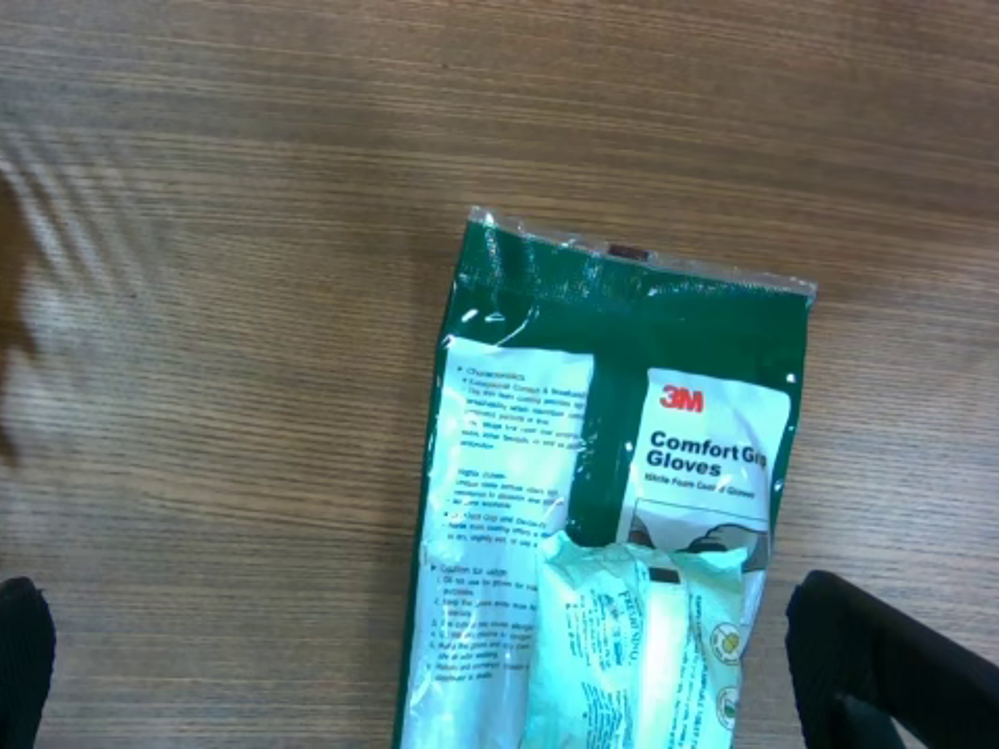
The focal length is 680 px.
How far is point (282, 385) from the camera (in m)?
0.240
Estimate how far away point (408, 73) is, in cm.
25.1
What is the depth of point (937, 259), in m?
0.272
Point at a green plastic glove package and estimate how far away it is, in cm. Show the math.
Position in the image: (623, 352)
Endpoints: (426, 475), (768, 545)
Span in pixels = √((768 - 426)² + (545 - 475)²) = 349 px
Real span ≈ 12.6 cm
Depth = focal length × real span / span in pixels = 680 × 12.6 / 349 = 24.6 cm
